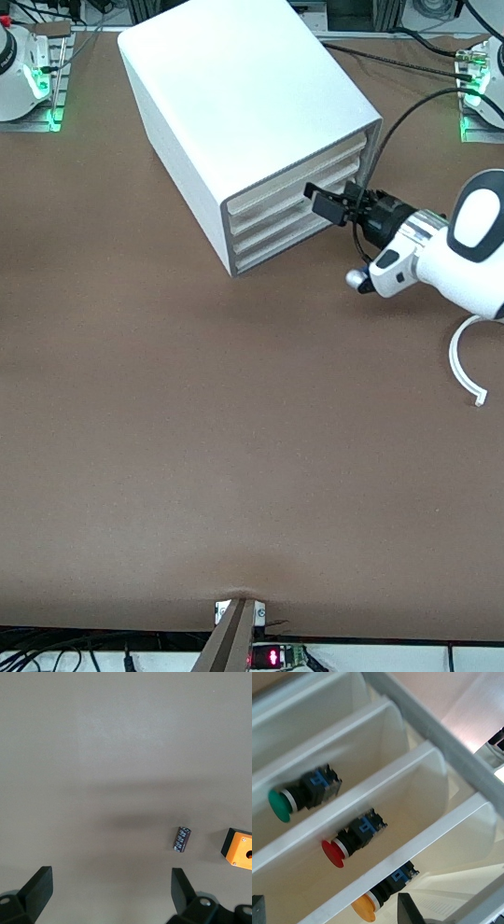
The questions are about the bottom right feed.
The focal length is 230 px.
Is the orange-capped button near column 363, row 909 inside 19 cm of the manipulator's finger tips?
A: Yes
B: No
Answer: A
